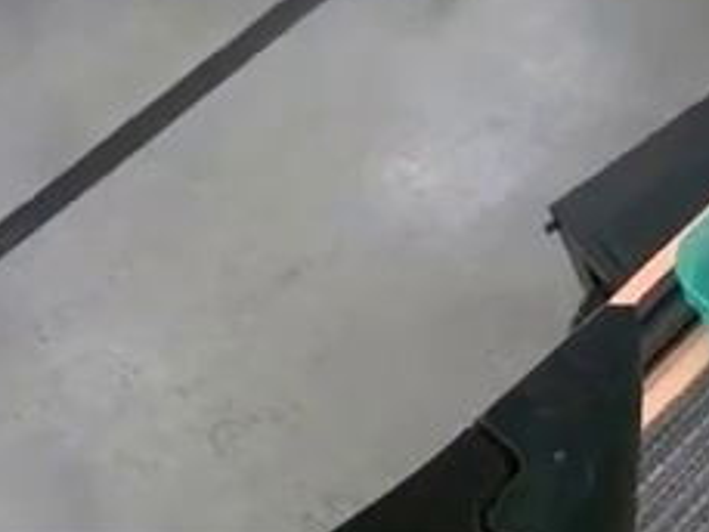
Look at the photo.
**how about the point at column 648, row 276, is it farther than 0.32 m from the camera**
Yes

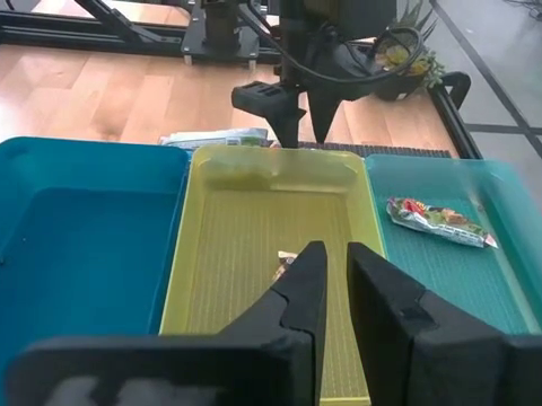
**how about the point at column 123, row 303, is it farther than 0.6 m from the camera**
No

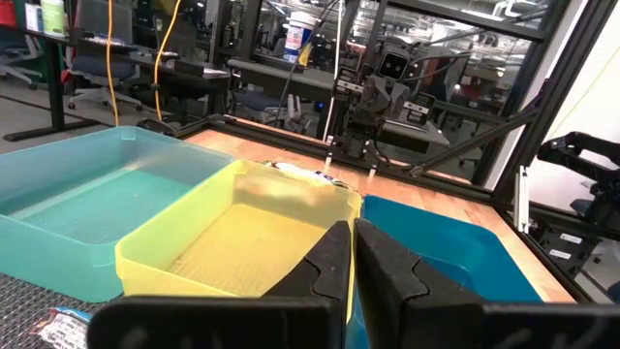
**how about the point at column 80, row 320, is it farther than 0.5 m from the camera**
No

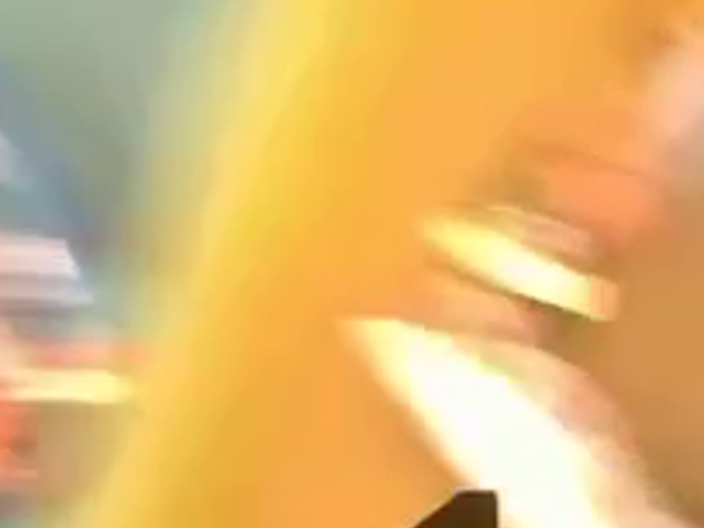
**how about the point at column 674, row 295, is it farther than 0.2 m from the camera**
Yes

